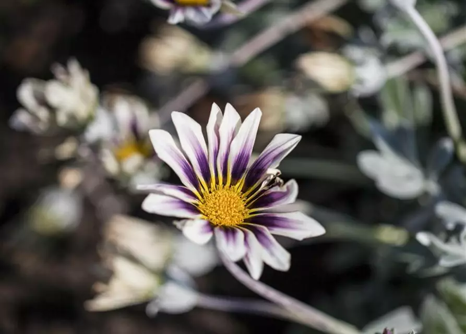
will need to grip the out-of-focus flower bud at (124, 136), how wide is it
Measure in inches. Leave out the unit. 1.3
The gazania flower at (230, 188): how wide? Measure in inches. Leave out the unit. 2.7
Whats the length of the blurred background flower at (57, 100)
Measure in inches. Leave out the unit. 1.6
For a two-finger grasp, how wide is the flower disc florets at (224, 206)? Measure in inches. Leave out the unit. 0.7
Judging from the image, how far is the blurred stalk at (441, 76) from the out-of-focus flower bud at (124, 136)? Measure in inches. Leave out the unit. 5.7
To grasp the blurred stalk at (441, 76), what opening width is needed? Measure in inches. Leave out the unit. 0.2
